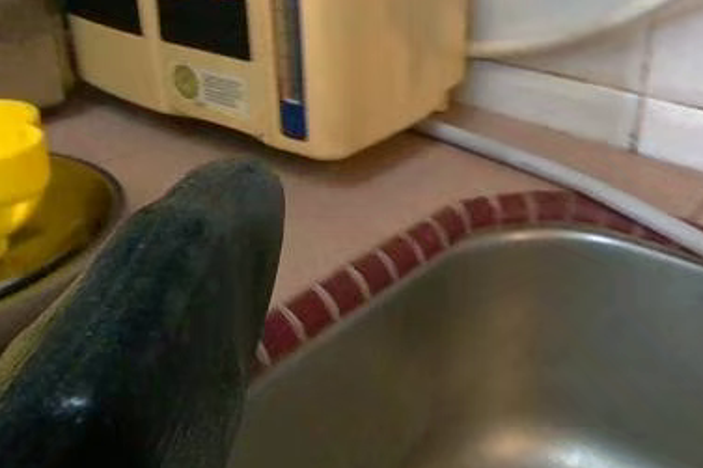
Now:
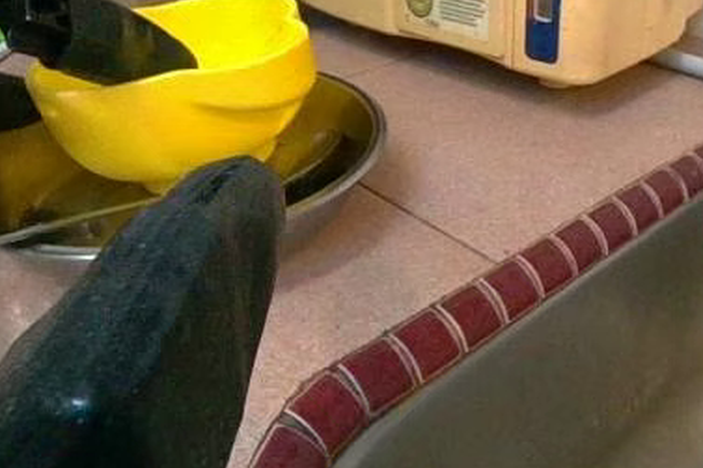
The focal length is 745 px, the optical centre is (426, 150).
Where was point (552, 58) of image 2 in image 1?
[304, 137]
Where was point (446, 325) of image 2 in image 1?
hidden
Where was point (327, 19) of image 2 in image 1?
[107, 97]
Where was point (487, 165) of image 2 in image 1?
hidden
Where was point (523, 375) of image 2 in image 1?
[252, 441]
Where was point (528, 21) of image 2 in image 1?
[280, 103]
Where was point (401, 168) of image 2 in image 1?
hidden
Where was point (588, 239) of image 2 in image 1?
[318, 307]
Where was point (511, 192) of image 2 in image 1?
hidden
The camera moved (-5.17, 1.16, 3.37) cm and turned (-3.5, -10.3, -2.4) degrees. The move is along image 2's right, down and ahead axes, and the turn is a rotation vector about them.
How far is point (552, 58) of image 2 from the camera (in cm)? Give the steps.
Match in image 1: (304, 137)
Lens distortion: small
With the camera's turn undone = (304, 137) rotated by (3.5, 10.3, 2.4) degrees = (440, 89)
Shift in x = 440 - 552 = -112 px
Pixels from centre = 440 - 426 = 14 px
Depth = (focal length * move right - pixels from centre * move ahead) / shift = (745 * (-5.17) - 14 * 3.37) / (-112) = (-3851.65 - 47.18) / (-112) = -3898.83 / (-112) = 34.8 cm
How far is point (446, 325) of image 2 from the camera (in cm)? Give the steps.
Match in image 1: hidden, so can't triangulate
Estimated depth ~ 23.5 cm
